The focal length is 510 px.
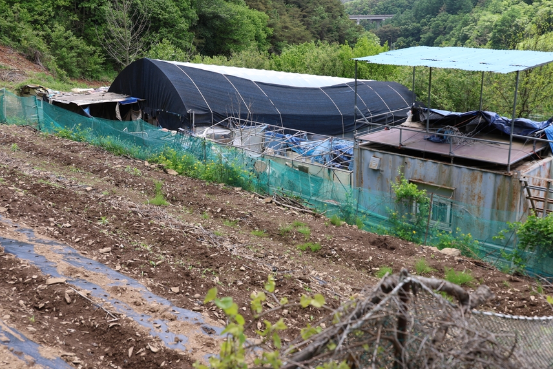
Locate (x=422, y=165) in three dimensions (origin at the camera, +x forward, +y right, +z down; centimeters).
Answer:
(1280, 377, -48)

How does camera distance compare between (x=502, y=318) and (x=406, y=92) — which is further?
(x=406, y=92)

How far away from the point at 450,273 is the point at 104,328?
5.70 m

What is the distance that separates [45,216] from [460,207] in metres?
9.27

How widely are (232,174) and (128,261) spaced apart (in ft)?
19.3

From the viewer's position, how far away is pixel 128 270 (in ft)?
30.0

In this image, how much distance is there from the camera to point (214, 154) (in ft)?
52.0

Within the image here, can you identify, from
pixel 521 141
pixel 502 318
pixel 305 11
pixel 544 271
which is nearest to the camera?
pixel 502 318

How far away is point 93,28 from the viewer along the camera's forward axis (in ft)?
139

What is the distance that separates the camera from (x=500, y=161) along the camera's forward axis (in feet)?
38.1

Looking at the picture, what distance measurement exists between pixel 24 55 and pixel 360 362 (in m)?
39.4

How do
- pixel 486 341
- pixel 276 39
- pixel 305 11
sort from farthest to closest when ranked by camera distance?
pixel 305 11
pixel 276 39
pixel 486 341

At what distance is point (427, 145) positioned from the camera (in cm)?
1333

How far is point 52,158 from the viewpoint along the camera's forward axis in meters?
16.6

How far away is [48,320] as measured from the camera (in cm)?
748

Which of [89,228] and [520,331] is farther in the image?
[89,228]

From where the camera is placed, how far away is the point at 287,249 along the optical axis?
1044cm

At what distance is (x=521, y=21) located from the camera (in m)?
56.2

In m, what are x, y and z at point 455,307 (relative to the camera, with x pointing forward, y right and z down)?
(3.14, 1.13, 0.78)

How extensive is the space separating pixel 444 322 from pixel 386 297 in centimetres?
34

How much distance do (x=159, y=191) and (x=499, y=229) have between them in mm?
8363

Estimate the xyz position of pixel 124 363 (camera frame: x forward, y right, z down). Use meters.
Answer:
(6.63, -1.91, 2.27)
